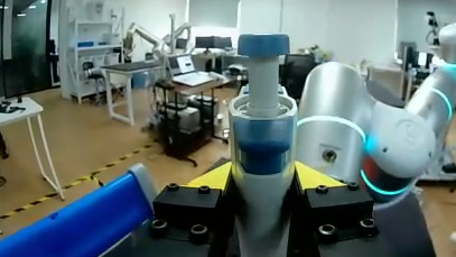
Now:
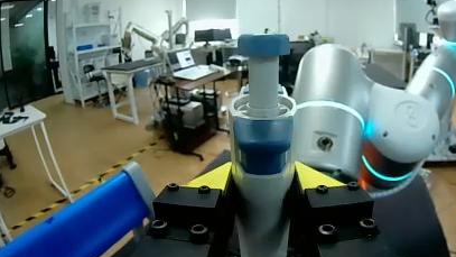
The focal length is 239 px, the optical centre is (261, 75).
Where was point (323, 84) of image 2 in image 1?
[328, 100]
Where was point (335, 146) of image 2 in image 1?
[338, 159]
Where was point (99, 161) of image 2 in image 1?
[92, 158]
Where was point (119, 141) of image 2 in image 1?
[113, 141]
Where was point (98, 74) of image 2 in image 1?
[96, 72]
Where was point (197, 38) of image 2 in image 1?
[198, 44]
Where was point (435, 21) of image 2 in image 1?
[435, 42]
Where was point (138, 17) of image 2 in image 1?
[141, 19]
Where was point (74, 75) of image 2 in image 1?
[73, 71]
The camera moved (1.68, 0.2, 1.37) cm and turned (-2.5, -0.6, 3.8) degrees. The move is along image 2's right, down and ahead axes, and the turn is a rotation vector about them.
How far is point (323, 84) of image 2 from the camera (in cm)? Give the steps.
Same point in image 1: (328, 100)
Lens distortion: small
Corrected for the turn = (328, 100) rotated by (2.5, 0.6, -3.8) degrees = (332, 85)
Shift in x = 332 - 323 = 9 px, too small to triangulate
Depth by eye ≈ 28.5 cm
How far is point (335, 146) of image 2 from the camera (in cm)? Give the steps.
Same point in image 1: (338, 159)
Lens distortion: too large to triangulate
Depth by eye ≈ 23.0 cm
